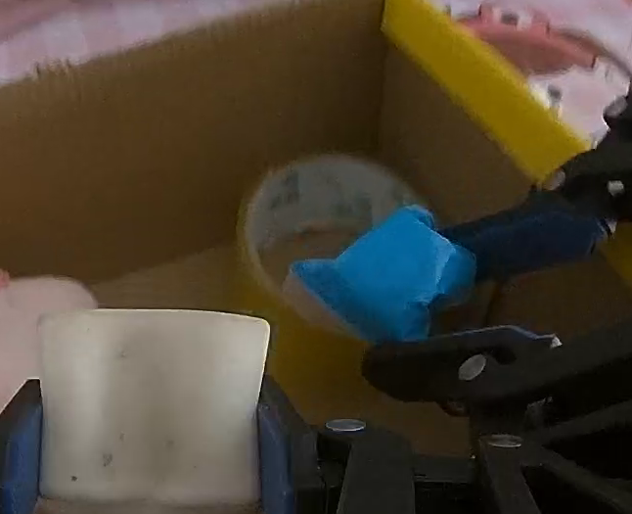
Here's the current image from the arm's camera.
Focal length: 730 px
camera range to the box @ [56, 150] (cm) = 24
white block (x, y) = [154, 404]
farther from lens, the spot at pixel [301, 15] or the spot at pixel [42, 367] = spot at pixel [301, 15]
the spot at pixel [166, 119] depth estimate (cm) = 26
